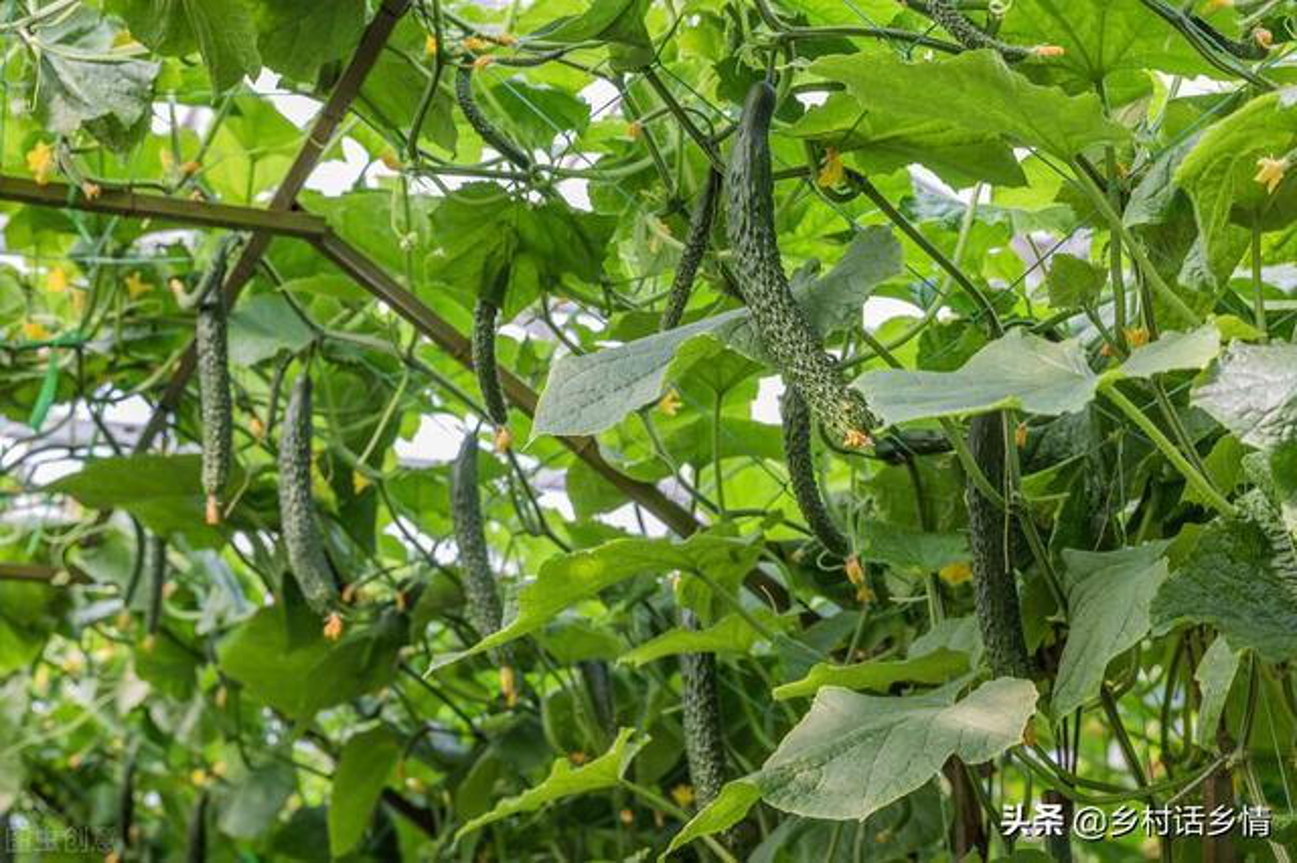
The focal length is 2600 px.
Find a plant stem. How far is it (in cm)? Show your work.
Location: (1172, 452)
Edge pixels: (1107, 387), (1233, 515)
Size in the image = sqrt((1233 - 1107)^2 + (515 - 387)^2) = 180 px
True size: about 12.5 cm
Distance = focal length * true size / size in the image = 2600 * 12.5 / 180 = 180.6 cm
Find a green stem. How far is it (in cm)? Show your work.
Location: (1133, 246)
Edge pixels: (1073, 165), (1192, 325)
Size in the image = sqrt((1192 - 1073)^2 + (325 - 165)^2) = 199 px
True size: about 14.2 cm
Distance = focal length * true size / size in the image = 2600 * 14.2 / 199 = 185.5 cm
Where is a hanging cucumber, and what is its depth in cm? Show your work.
Location: (775, 284)
Edge pixels: (750, 90), (844, 442)
Size in the image = sqrt((844 - 750)^2 + (442 - 90)^2) = 364 px
True size: about 25.2 cm
Distance = focal length * true size / size in the image = 2600 * 25.2 / 364 = 180.0 cm
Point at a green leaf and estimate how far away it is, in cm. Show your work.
Location: (1026, 377)
Edge pixels: (868, 398), (1216, 349)
Size in the image = sqrt((1216 - 868)^2 + (398 - 349)^2) = 351 px
True size: about 22.2 cm
Distance = focal length * true size / size in the image = 2600 * 22.2 / 351 = 164.4 cm
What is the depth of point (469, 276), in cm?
238.9
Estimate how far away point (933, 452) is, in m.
2.403
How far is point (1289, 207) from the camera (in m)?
1.935
